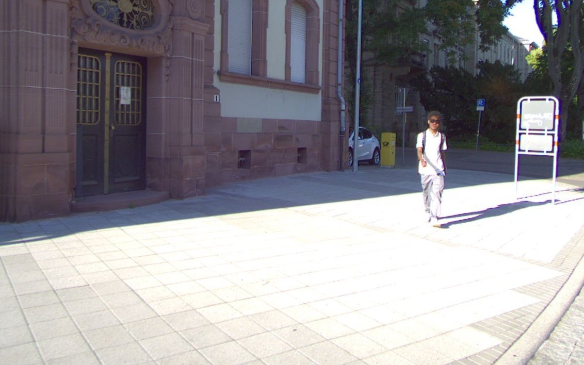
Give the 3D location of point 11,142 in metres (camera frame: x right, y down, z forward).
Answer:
(-3.77, -0.50, 6.08)

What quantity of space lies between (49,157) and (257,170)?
5.97 m

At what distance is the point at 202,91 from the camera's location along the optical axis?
383 inches

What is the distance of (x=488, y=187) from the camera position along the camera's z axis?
12705mm

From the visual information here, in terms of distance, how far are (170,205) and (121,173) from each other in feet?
3.90

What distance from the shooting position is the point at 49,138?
634cm

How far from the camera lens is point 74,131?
6848mm

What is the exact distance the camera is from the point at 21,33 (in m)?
5.90

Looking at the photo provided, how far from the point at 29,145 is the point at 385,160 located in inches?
579

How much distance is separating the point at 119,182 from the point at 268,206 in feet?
8.65

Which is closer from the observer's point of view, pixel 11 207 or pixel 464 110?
pixel 11 207

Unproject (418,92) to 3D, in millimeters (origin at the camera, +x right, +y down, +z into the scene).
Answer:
(10514, -7366, 41682)

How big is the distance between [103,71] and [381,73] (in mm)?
30256

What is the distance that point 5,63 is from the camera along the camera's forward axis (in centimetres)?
598

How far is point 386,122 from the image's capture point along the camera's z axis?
36382mm

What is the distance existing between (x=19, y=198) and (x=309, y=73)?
370 inches

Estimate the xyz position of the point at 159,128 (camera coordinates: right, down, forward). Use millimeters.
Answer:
(-2365, -917, 8359)

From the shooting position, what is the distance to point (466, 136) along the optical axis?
35.3 meters

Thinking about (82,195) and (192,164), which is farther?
(192,164)

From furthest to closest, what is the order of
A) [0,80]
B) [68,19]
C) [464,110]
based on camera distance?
[464,110], [68,19], [0,80]

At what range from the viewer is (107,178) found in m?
7.92

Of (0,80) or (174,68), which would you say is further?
(174,68)

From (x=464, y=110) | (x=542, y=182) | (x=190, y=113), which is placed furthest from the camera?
(x=464, y=110)
